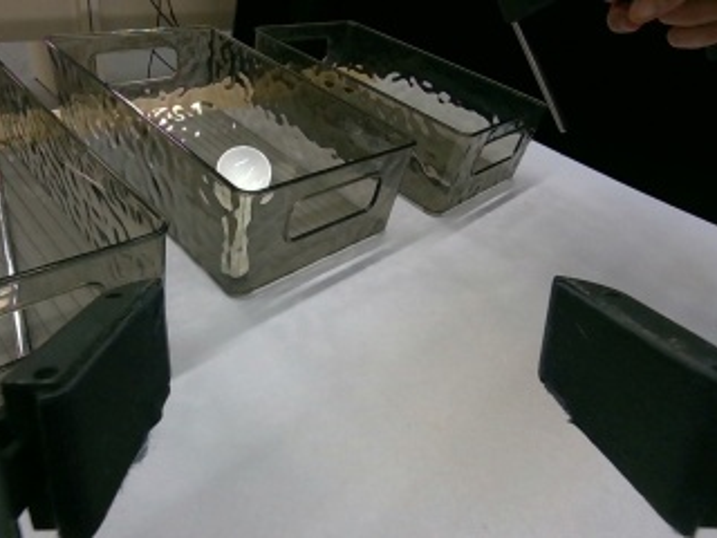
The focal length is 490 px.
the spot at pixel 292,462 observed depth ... 22 cm
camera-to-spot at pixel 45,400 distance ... 6 cm
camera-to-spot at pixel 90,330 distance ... 7 cm
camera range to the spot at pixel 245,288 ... 29 cm
